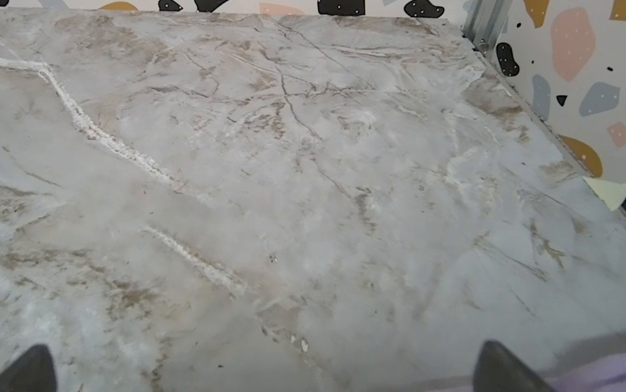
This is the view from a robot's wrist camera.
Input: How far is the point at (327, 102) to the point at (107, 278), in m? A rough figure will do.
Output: 0.21 m
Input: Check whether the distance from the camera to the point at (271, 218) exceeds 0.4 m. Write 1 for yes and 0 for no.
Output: 0
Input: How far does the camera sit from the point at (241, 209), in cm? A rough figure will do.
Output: 26 cm
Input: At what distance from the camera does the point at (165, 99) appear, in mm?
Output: 319 mm
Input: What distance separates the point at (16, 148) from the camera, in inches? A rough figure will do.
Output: 10 in
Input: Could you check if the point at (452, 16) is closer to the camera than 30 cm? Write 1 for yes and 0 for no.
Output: 0
